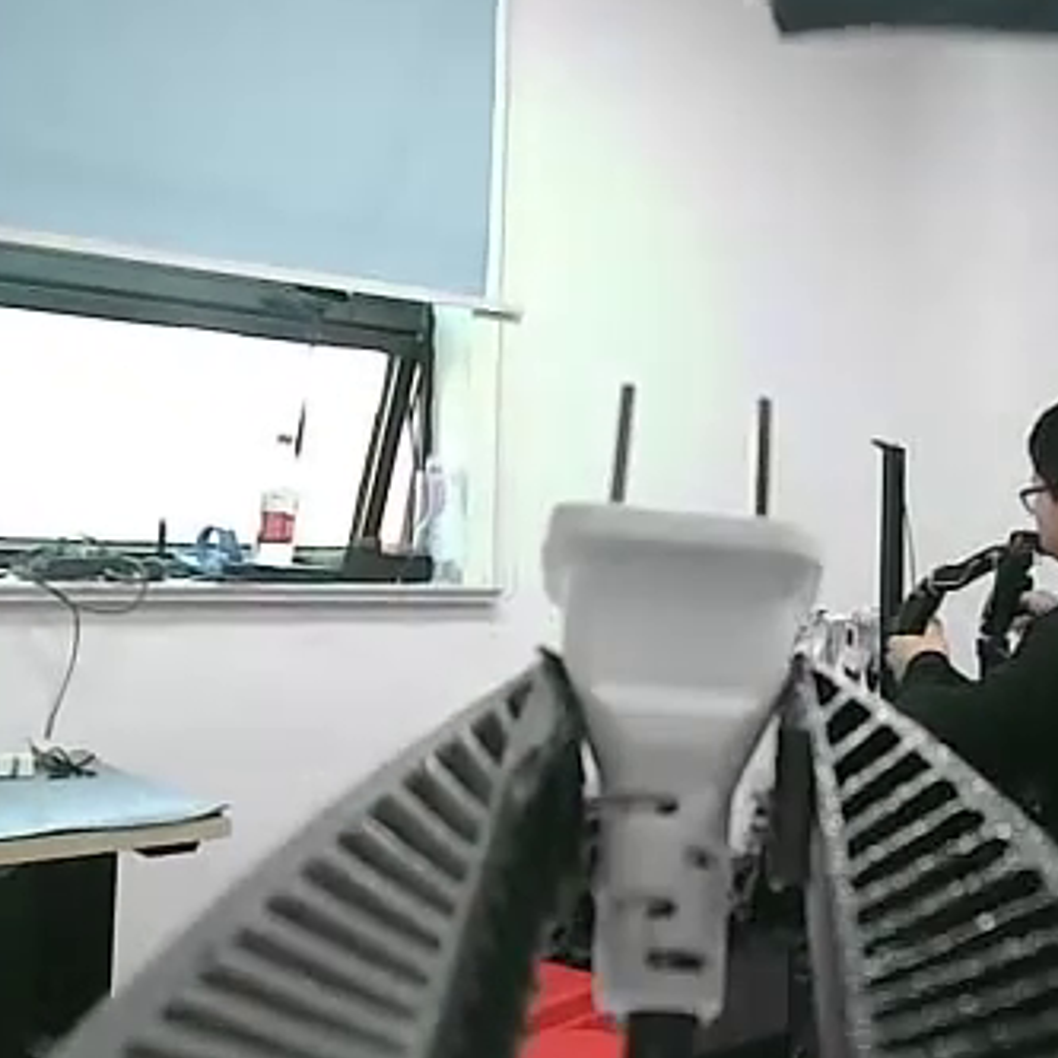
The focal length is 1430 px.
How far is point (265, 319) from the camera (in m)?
2.185
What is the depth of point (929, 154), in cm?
303.1
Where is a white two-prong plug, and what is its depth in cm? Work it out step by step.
Pixel: (678, 602)
Endpoints: (639, 1010), (687, 514)
Span in the image = √((687 − 639)² + (1010 − 514)²) = 498 px
Real span ≈ 4.1 cm
Distance from the camera = focal length × real span / span in the image = 1430 × 4.1 / 498 = 11.8 cm
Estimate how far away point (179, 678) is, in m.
2.066
